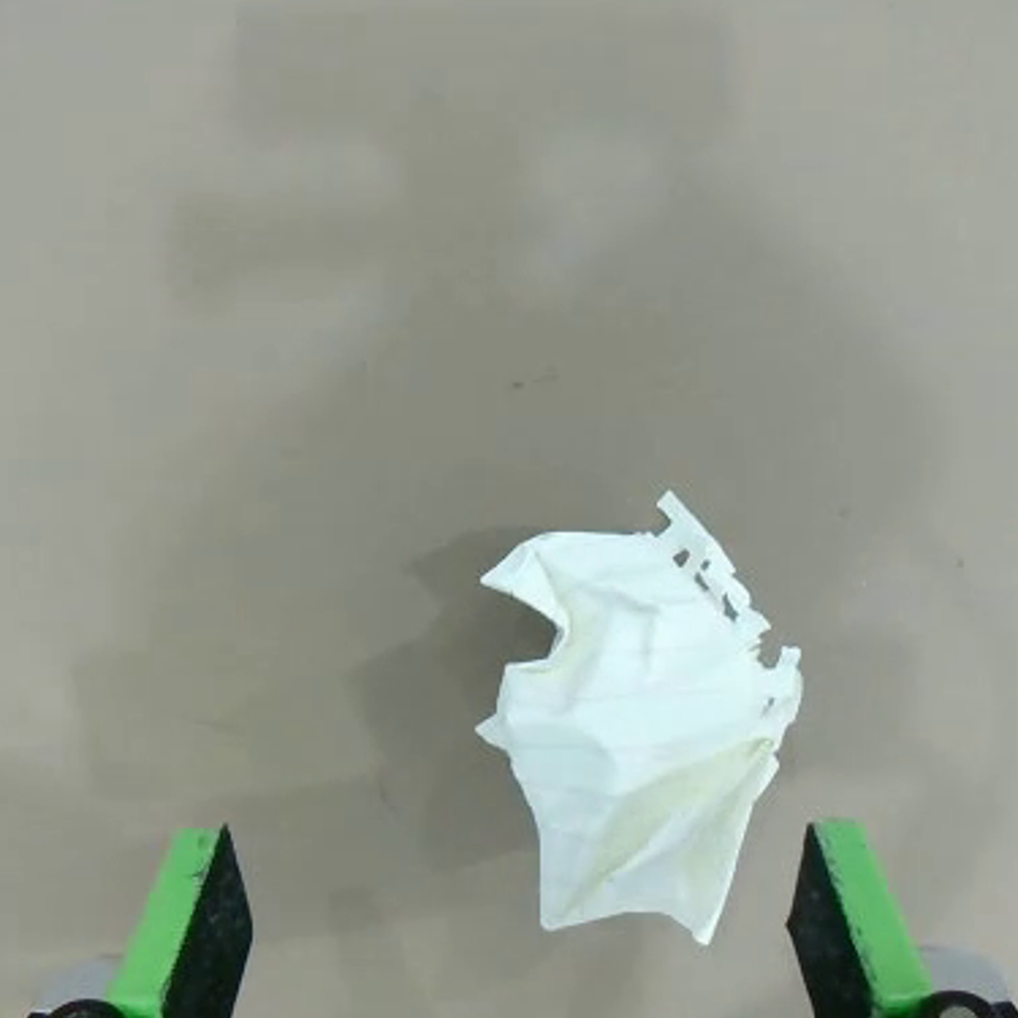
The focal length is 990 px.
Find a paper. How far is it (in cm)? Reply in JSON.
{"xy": [639, 734], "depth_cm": 13.9}
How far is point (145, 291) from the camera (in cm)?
14.8
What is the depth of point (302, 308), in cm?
15.1
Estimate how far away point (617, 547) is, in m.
0.153
